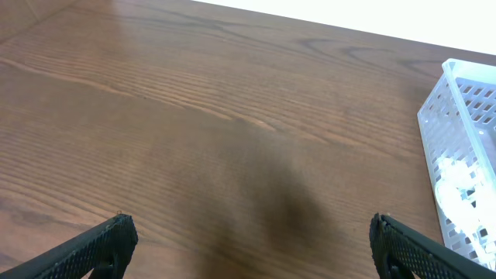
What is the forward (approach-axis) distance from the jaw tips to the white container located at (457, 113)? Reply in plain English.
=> The along-axis distance from the fingertips to the white container works out to 0.194m.
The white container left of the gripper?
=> no
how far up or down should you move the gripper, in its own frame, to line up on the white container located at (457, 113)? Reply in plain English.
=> The gripper's vertical error to the white container located at (457, 113), expressed in its own frame, is 0.024m down.
